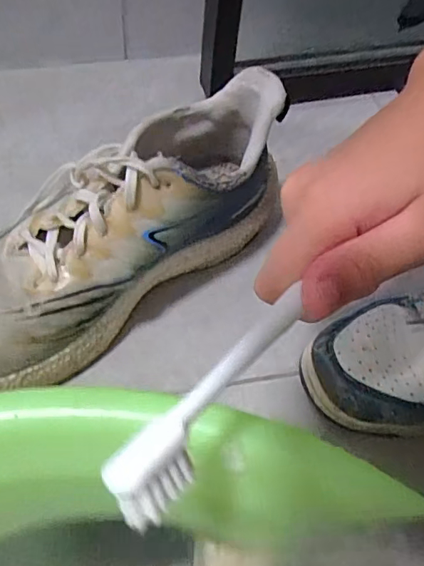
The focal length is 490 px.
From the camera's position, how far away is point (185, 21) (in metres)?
0.646

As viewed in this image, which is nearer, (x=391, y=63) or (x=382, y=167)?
(x=382, y=167)

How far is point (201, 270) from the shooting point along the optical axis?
37.1 centimetres

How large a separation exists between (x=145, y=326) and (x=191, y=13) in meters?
0.462

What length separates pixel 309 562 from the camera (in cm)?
12.8

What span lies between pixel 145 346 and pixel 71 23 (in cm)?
43.3

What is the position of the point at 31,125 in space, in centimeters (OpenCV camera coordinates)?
(-17.0, -14.6, 47.0)

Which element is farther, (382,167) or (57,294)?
(57,294)

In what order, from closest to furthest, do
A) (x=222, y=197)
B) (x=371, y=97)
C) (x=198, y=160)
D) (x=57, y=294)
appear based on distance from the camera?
(x=57, y=294) → (x=222, y=197) → (x=198, y=160) → (x=371, y=97)

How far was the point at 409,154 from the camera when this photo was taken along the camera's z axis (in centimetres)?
17.8

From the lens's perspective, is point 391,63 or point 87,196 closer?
point 87,196

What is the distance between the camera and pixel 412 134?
0.182 m

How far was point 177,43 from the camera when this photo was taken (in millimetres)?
675

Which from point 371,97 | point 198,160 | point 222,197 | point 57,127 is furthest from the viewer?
point 371,97

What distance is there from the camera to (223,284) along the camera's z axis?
0.371 meters

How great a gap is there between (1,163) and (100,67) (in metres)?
0.166

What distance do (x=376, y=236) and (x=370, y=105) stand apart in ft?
1.324

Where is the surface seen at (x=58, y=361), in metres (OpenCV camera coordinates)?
(-0.094, 0.048, 0.292)

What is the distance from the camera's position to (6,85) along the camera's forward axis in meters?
0.501

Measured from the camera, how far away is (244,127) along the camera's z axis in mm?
355

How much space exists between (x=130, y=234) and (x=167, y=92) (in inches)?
12.25

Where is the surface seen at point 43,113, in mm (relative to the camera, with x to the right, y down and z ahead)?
(-162, -160, 482)
